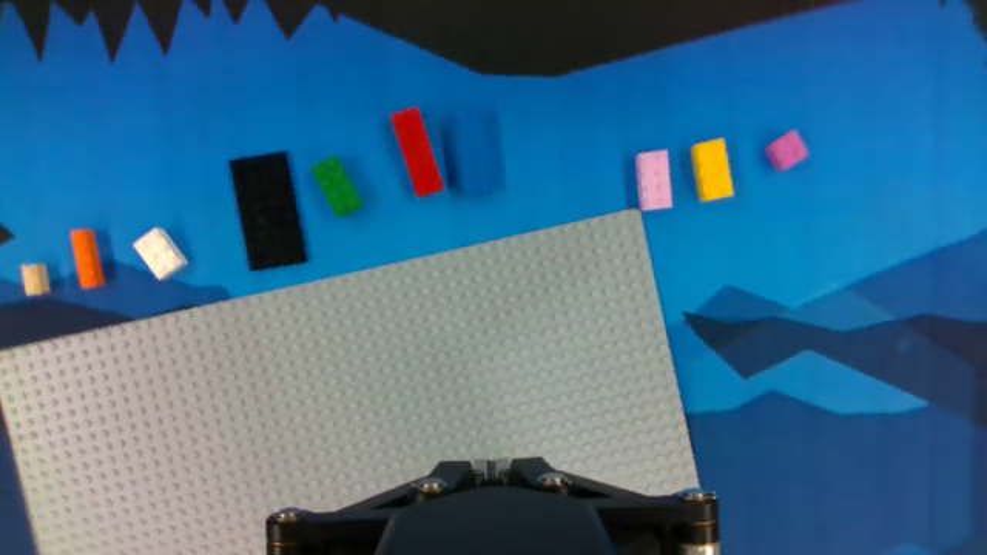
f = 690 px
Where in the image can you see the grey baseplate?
column 386, row 355
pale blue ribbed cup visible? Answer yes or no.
no
